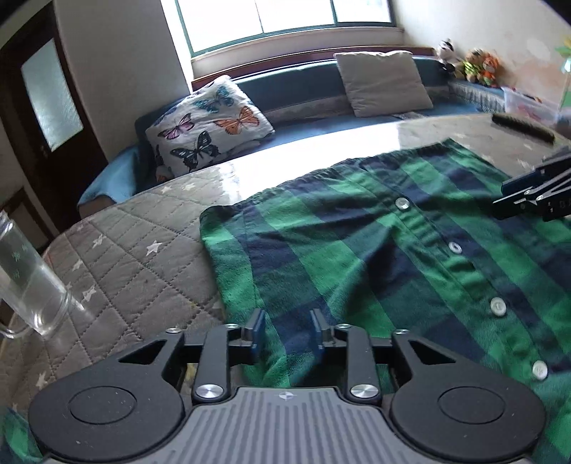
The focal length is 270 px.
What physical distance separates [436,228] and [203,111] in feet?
4.702

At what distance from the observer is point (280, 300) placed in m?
0.189

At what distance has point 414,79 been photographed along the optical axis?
137.1 centimetres

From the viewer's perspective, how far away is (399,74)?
135.6 cm

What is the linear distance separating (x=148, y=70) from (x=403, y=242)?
75.51 inches

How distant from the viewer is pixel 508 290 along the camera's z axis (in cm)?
14.8

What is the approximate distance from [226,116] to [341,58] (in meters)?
0.840

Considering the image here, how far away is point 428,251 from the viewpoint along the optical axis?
0.193 metres

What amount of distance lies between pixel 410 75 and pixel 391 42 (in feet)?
3.431

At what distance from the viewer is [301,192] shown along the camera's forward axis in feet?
0.936

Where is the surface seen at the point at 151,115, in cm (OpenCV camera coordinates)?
(-90.0, -90.0, 141.8)

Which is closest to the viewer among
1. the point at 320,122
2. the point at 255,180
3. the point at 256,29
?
the point at 255,180

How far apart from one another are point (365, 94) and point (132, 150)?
4.986 feet

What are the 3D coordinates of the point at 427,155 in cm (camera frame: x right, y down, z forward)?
(18.5, -12.7, 30.0)

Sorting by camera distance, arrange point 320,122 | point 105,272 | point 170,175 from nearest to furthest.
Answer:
point 105,272 < point 170,175 < point 320,122

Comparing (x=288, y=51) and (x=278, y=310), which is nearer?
(x=278, y=310)

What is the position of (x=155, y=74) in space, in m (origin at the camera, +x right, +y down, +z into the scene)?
(-0.882, -1.188, 1.321)

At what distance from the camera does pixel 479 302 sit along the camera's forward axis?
149 mm

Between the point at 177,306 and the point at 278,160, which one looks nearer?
the point at 177,306

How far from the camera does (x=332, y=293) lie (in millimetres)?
183

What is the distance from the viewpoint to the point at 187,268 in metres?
0.241

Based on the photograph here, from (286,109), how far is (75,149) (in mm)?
1750

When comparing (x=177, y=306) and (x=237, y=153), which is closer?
(x=177, y=306)
